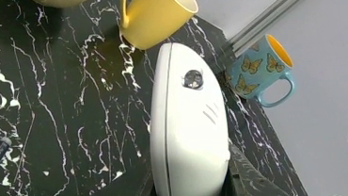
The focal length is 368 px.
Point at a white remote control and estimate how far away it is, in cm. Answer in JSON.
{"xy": [186, 141], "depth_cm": 9.0}
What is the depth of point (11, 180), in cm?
29.3
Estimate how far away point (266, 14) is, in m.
0.912
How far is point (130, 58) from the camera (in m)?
0.531
